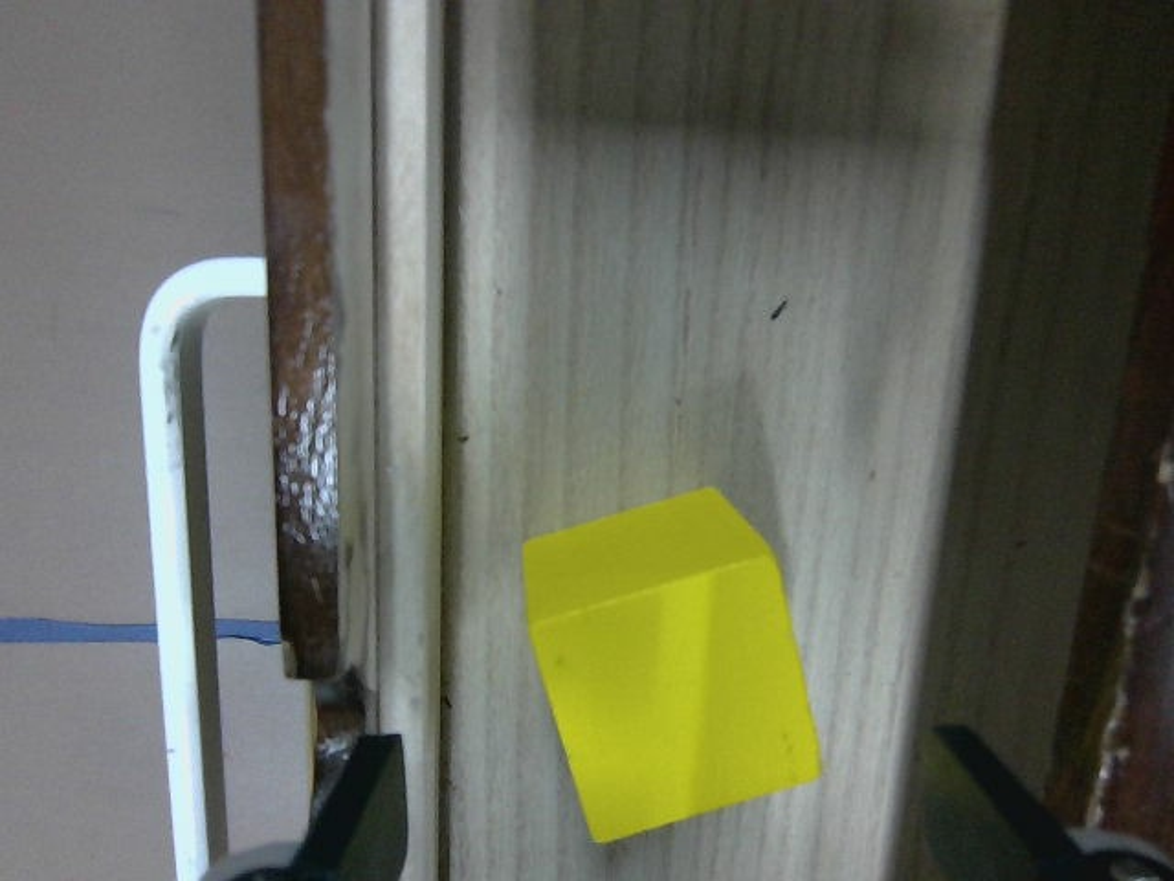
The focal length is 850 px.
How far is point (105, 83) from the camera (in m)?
0.282
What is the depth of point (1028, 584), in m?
0.222
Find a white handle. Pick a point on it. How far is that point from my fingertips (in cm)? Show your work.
Where the fingertips would meet: at (657, 749), depth ≈ 16.0 cm
White handle: at (186, 298), depth ≈ 15.7 cm
Forward = object depth − fingertip depth = 15.7 − 16.0 = -0.3 cm
Right of the fingertips ≈ -8.7 cm
Down from the fingertips ≈ -8.4 cm
Distance = √(forward² + right² + down²) = √((-0.3)² + (-8.7)² + (-8.4)²) = 12.1 cm
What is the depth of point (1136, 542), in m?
0.128
